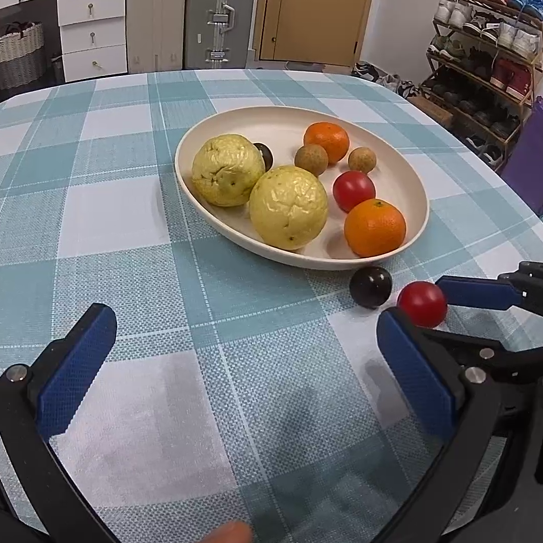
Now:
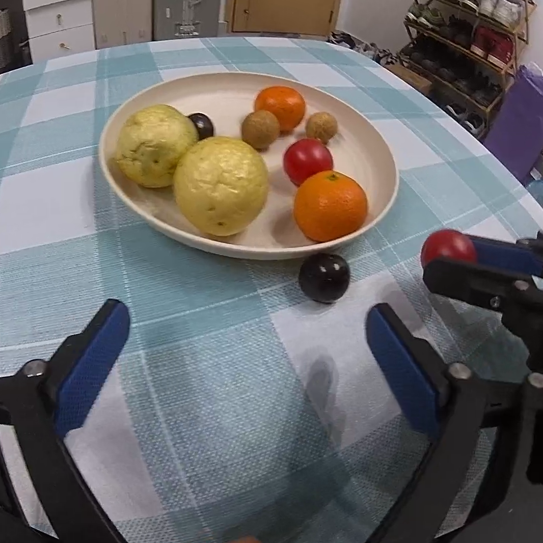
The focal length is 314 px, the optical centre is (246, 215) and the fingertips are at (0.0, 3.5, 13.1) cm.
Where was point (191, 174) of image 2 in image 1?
[269, 196]
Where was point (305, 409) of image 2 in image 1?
[359, 396]
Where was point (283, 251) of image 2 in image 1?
[340, 262]
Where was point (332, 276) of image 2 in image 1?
[379, 284]
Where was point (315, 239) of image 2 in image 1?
[363, 255]
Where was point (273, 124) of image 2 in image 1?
[324, 157]
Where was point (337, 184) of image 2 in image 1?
[383, 209]
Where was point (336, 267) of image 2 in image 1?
[382, 277]
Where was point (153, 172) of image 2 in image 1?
[229, 192]
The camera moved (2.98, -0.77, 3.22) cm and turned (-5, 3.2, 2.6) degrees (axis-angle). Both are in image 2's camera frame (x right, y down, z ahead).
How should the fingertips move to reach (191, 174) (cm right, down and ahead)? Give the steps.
Match in image 1: (269, 196)
Lens distortion: small
Without the rotation = (269, 196) rotated by (5, -3.2, -2.6) degrees = (250, 168)
Disparity in x = 250 - 191 = 59 px
Pixels from centre = 250 - 246 = 4 px
Depth = (focal length * move right - pixels from centre * move ahead) / disparity = (314 * 2.98 - 4 * 3.22) / 59 = (935.72 - 12.88) / 59 = 922.84 / 59 = 15.6 cm
Right of the camera = (x - centre x) * depth / focal length = (191 - 246) * 15.6 / 314 = -2.7 cm
Down from the camera = (y - centre y) * depth / focal length = (174 - 215) * 15.6 / 314 = -2.0 cm
From the fingertips = (right, down, depth) - fingertips = (-2.7, -2.0, 15.6) - (0.0, 3.5, 13.1) = (-2.7, -5.5, 2.5) cm
Between the fingers? no
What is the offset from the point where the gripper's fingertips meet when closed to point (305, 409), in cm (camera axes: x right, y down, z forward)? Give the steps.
Match in image 1: (359, 396)
Lens distortion: large, but it has little effect on this depth
Without the rotation = (359, 396) rotated by (5, -3.2, -2.6) degrees = (342, 354)
Disparity in y = 354 - 409 = -55 px
Pixels from centre = 354 - 215 = 139 px
Depth = (focal length * move down - pixels from centre * move ahead) / disparity = (314 * (-0.77) - 139 * 3.22) / (-55) = (-241.78 - 447.58) / (-55) = -689.36 / (-55) = 12.5 cm
Right of the camera: about 2.8 cm
Down from the camera: about 9.1 cm
From the fingertips = (right, down, depth) - fingertips = (2.8, 9.1, 12.5) - (0.0, 3.5, 13.1) = (2.8, 5.6, -0.6) cm
Between the fingers? no
